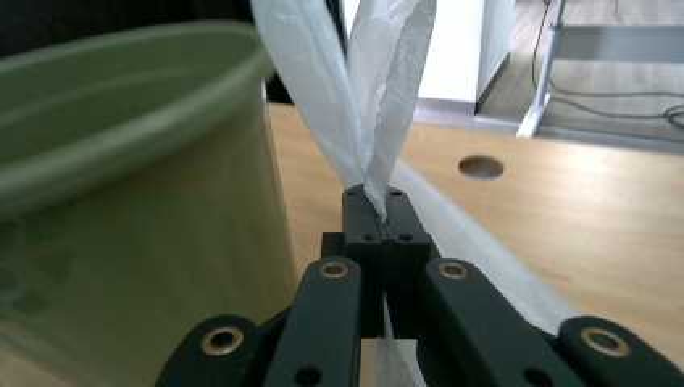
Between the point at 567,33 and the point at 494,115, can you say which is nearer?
the point at 567,33

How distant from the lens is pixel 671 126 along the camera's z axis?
1444 millimetres

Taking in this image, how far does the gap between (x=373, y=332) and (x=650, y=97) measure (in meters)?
2.21

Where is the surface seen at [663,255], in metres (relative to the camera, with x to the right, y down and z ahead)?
(0.254, 0.048, 0.273)

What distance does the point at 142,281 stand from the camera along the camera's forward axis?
0.460ft

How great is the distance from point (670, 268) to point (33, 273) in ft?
1.26

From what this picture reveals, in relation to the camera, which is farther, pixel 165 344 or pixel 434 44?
pixel 434 44

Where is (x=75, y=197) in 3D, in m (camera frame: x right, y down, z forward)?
(-0.083, 0.001, 0.109)

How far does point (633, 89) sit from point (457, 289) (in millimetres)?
2274

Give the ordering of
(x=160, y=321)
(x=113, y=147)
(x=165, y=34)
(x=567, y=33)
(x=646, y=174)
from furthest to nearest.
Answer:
(x=567, y=33) > (x=646, y=174) > (x=165, y=34) > (x=160, y=321) > (x=113, y=147)

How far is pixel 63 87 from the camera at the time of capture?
254 millimetres

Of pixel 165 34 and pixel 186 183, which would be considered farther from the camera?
pixel 165 34

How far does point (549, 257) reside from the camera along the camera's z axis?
0.944 feet

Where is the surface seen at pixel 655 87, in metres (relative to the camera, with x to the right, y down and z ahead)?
(1.559, -0.526, 1.720)

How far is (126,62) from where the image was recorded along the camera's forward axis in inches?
10.31

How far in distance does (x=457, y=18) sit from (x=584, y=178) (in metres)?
1.44

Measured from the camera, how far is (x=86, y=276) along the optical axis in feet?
0.41

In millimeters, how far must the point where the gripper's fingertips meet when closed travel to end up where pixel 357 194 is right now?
9

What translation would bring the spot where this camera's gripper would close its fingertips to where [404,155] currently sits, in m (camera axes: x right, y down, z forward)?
(0.071, -0.057, 0.329)

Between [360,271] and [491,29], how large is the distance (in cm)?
194.3

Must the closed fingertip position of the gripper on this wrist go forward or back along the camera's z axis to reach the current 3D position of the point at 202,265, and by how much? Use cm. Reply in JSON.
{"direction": "forward", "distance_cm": 4.3}

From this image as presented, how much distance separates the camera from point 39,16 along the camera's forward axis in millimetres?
993

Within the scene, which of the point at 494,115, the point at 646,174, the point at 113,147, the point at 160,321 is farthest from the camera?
the point at 494,115

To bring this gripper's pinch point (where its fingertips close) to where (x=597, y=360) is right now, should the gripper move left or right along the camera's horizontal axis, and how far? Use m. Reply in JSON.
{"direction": "right", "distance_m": 0.028}

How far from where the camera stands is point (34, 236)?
0.11 meters

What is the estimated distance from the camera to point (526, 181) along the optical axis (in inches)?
14.47

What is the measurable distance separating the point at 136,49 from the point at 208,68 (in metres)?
0.06
